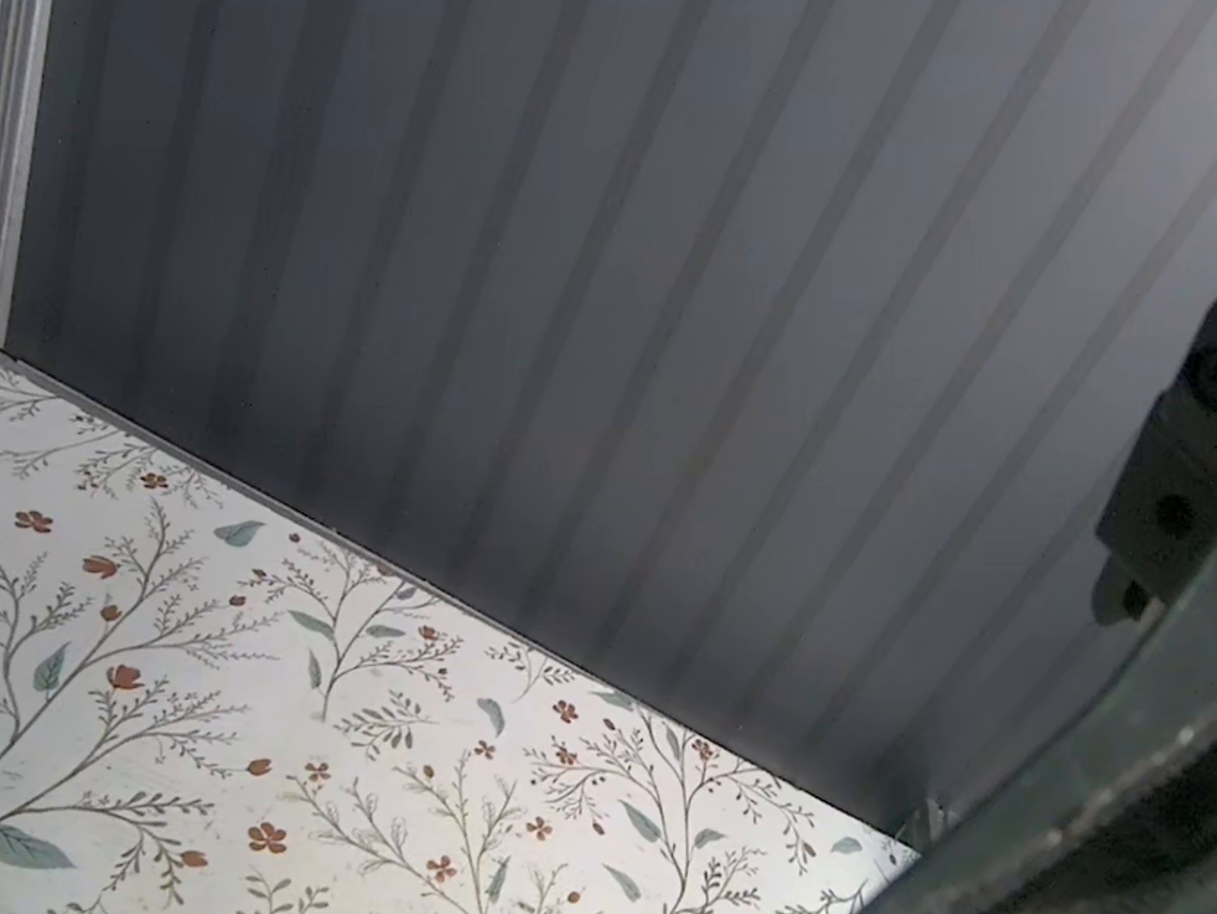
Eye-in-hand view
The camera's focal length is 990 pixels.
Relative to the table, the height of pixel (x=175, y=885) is 0 mm.
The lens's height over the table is 388 mm.
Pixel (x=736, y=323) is 219 mm above the table.
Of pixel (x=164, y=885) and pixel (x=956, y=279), pixel (x=956, y=279) is higher.
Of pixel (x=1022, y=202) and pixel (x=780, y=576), pixel (x=780, y=576) is lower.
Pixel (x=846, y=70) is 360 mm above the table.
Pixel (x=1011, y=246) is 334 mm above the table.
